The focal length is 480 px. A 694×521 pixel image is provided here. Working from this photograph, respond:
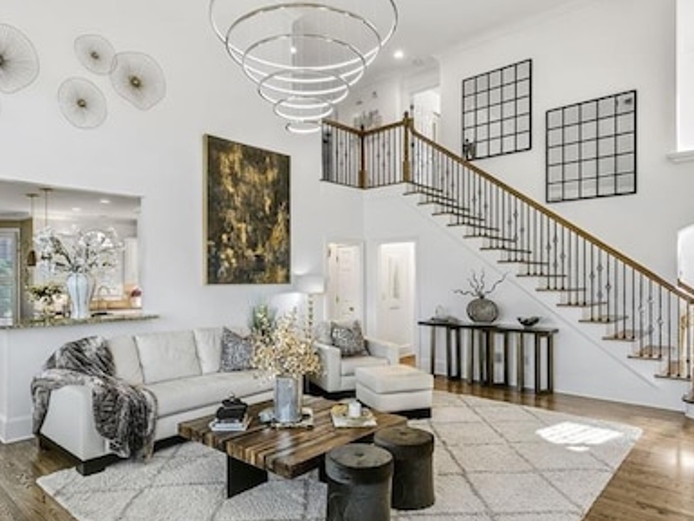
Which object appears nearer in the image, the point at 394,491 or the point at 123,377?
the point at 394,491

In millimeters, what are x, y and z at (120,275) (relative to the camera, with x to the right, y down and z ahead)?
(-2437, 177, 4952)

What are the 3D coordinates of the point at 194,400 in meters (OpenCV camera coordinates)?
(-1.37, 1.26, 4.10)

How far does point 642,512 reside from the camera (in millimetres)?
2952

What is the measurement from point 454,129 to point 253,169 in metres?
4.15

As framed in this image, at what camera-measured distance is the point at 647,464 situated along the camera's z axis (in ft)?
12.3

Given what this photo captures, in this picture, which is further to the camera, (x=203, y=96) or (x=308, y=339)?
(x=203, y=96)

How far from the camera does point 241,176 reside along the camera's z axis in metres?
6.13

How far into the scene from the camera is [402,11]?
757 cm

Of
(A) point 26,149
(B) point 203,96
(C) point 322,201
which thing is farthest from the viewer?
(C) point 322,201

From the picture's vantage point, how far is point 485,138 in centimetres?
841

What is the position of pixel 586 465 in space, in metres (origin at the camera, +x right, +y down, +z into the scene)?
(1.81, 1.58, 3.66)

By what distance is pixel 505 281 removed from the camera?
6.75 metres

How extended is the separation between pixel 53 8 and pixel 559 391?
695 centimetres

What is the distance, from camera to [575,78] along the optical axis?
24.5ft

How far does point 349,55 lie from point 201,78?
14.4 ft

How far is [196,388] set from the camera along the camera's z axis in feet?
13.8

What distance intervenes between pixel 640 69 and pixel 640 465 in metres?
5.43

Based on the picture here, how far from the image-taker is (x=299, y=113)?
6885 mm

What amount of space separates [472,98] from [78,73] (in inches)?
245

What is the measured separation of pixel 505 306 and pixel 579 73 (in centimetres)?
361

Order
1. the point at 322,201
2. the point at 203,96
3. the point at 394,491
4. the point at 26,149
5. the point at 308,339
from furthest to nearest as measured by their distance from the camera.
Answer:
the point at 322,201, the point at 203,96, the point at 26,149, the point at 308,339, the point at 394,491
